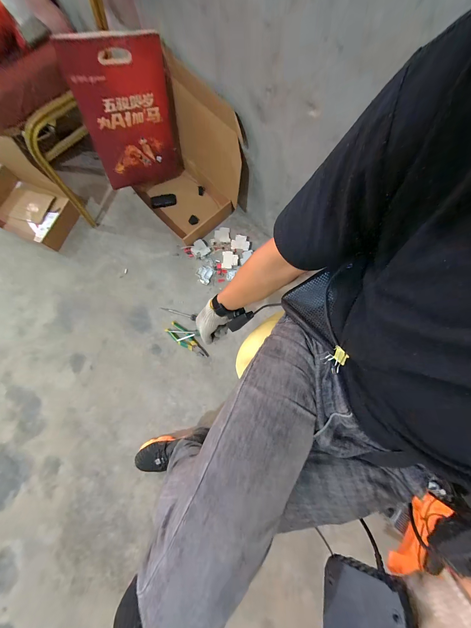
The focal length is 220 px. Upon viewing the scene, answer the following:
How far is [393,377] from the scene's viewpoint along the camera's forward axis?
25.6 centimetres

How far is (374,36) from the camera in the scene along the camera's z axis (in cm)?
30.8

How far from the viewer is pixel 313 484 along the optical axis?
315mm

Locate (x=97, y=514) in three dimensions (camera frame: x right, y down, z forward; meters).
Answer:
(-0.459, 0.665, 0.731)

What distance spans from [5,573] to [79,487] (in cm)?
34.8

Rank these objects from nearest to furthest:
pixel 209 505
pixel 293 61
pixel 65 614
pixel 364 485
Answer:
pixel 209 505, pixel 364 485, pixel 293 61, pixel 65 614

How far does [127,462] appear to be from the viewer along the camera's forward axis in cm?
78.7

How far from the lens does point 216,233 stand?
38.31 inches

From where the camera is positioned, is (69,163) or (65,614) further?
(69,163)

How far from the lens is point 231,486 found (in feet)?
0.806

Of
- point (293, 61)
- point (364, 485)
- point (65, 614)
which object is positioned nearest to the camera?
point (364, 485)

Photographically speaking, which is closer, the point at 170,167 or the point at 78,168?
the point at 170,167

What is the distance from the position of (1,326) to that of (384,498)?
1241mm

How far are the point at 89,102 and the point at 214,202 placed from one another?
1.703ft

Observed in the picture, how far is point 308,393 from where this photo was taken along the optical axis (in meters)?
0.312

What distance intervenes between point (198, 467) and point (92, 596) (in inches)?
36.74

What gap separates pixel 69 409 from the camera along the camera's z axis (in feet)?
2.619

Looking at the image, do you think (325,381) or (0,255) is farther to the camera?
(0,255)

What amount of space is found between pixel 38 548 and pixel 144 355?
2.239 ft

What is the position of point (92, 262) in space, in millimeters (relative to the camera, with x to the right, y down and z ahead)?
(-626, -223, 963)

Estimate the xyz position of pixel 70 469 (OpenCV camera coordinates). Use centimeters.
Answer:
(-57.3, 54.2, 76.6)

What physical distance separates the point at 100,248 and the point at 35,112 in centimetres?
44.7

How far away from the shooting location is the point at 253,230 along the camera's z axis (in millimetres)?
996
